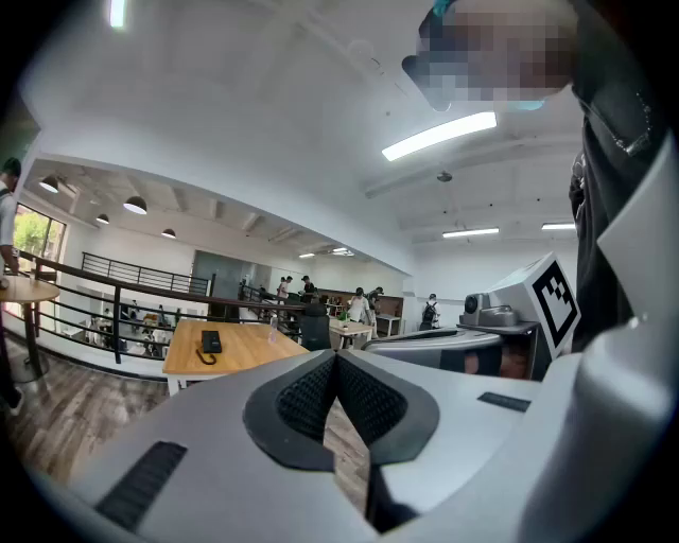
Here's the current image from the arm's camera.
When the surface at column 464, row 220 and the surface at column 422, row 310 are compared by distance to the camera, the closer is the surface at column 464, row 220.
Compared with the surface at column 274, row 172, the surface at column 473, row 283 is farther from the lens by 157 cm.
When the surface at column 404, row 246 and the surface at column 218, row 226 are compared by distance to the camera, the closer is the surface at column 404, row 246.
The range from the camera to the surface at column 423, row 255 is 448 cm.
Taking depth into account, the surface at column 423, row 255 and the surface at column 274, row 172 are 441 cm apart.
